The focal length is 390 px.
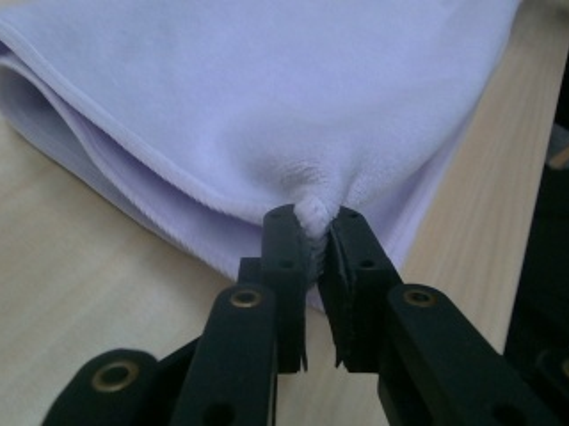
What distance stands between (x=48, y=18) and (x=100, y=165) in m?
0.071

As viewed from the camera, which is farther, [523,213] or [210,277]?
[523,213]

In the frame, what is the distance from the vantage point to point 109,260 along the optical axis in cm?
14.5

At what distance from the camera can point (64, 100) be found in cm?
13.4

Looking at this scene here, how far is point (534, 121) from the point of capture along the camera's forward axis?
26.3cm

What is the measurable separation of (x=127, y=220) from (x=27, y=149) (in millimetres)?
55

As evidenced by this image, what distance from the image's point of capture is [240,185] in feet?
0.488

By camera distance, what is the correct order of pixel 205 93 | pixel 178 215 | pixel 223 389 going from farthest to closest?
pixel 205 93
pixel 178 215
pixel 223 389

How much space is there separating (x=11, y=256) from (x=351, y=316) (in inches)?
4.98

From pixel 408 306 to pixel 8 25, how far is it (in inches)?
6.28

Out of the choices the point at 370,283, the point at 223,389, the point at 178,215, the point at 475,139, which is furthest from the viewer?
the point at 475,139

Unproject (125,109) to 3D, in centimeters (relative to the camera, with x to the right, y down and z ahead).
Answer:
(-6.4, -4.2, 15.3)

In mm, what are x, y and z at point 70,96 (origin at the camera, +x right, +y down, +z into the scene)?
(-75, -41, 132)

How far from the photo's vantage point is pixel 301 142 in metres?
0.159

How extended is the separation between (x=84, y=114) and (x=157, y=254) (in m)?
0.058

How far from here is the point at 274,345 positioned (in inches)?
2.50

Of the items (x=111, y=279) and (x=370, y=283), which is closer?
(x=370, y=283)

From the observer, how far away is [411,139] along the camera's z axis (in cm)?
17.5

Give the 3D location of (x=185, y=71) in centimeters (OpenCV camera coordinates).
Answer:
(-4.7, -6.7, 18.1)

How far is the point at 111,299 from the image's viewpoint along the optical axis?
138mm

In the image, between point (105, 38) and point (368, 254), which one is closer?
point (368, 254)

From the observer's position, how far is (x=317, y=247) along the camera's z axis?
10.5 cm
